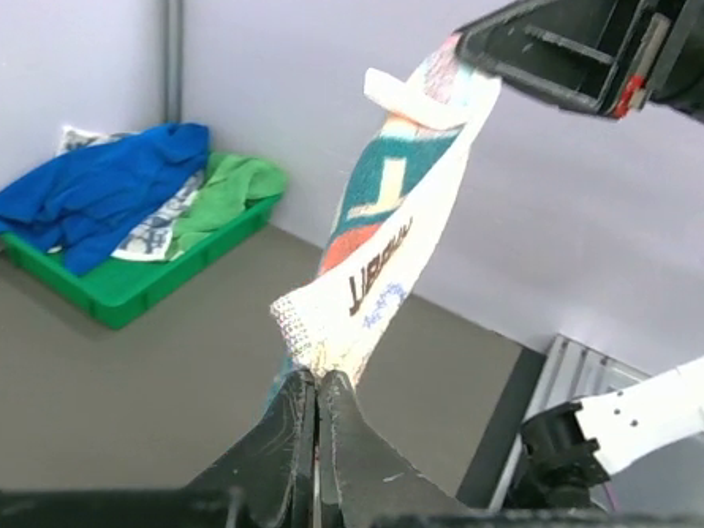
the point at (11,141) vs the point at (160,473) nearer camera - The point at (160,473)
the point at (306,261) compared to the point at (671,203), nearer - The point at (671,203)
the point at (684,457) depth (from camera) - 829 millimeters
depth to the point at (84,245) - 868 millimeters
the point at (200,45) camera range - 987 millimeters
